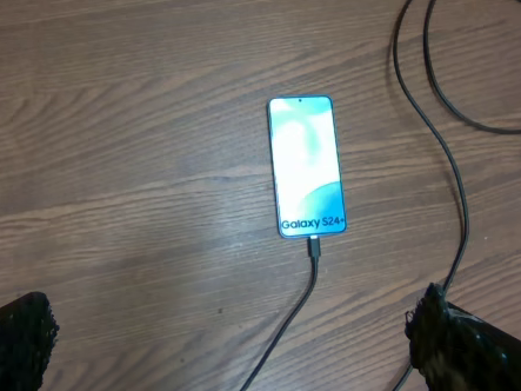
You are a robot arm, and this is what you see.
> How far forward must the end effector still travel before its fingertips draw level with the phone near (306,166)?
A) 17 centimeters
B) 32 centimeters
B) 32 centimeters
> Do we move right or left to line up with the phone near (306,166)?
A) right
B) left
A) right
